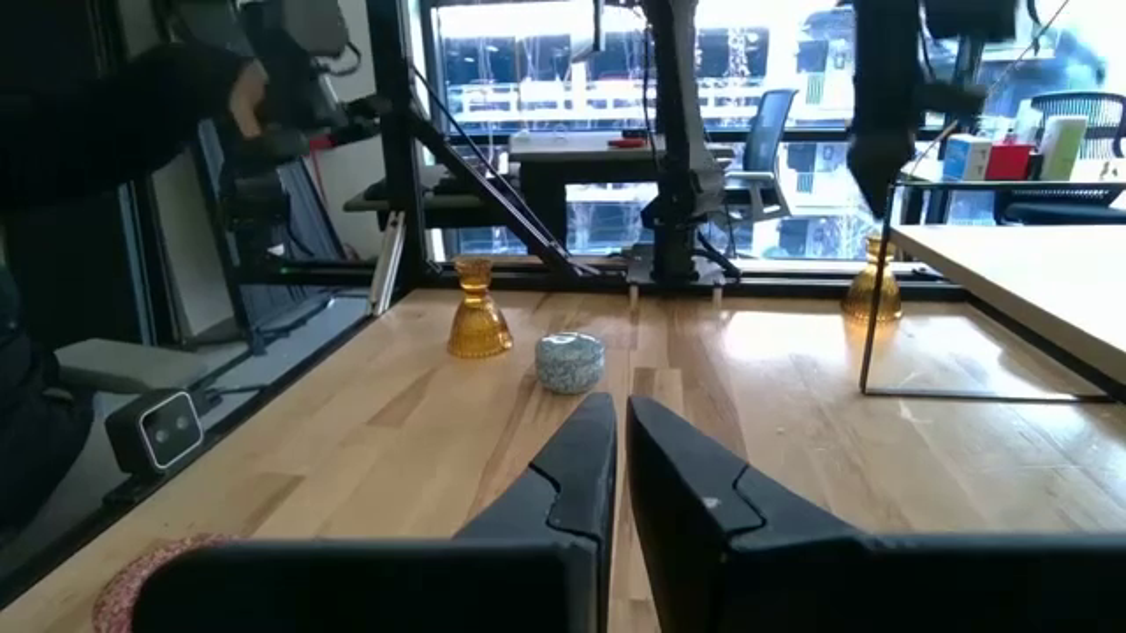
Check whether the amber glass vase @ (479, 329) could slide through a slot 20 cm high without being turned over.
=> Yes
